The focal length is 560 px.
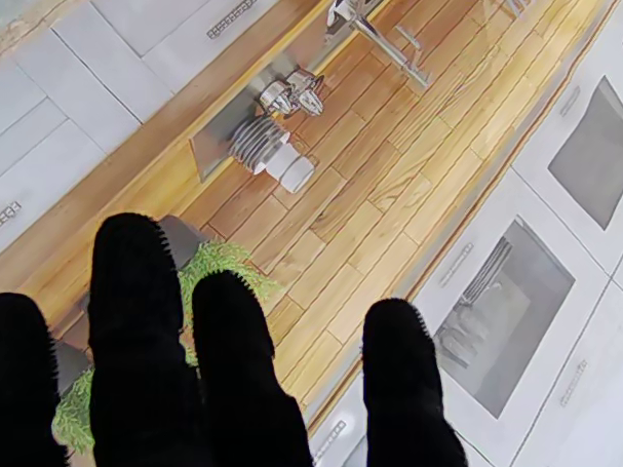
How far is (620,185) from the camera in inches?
33.13

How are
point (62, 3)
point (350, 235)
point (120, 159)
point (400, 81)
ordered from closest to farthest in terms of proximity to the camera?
1. point (62, 3)
2. point (120, 159)
3. point (350, 235)
4. point (400, 81)

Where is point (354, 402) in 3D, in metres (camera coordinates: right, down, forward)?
(0.045, 0.181, 0.591)

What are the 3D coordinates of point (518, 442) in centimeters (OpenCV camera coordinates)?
(24.6, 25.0, 66.8)

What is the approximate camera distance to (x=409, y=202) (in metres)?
0.678

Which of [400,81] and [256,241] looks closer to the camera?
[256,241]

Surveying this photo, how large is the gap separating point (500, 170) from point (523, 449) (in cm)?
34.6

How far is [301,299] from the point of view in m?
0.592

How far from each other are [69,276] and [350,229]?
0.301m

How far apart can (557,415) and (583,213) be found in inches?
10.88

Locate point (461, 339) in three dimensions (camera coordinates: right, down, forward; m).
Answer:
(0.175, 0.125, 0.664)

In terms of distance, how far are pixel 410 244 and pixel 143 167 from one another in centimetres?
31.2

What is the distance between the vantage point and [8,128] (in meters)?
0.507

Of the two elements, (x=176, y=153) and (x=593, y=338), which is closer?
(x=176, y=153)

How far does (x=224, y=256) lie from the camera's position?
1.869 ft

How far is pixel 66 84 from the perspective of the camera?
53.7cm

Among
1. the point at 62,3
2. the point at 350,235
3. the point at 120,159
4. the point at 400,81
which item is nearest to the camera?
the point at 62,3

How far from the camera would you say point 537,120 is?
797 millimetres

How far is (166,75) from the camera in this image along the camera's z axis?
1.938ft

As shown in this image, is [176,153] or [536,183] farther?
[536,183]

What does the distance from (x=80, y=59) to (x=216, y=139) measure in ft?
0.500

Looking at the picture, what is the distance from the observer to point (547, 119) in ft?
2.643

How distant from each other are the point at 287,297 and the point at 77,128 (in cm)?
26.8
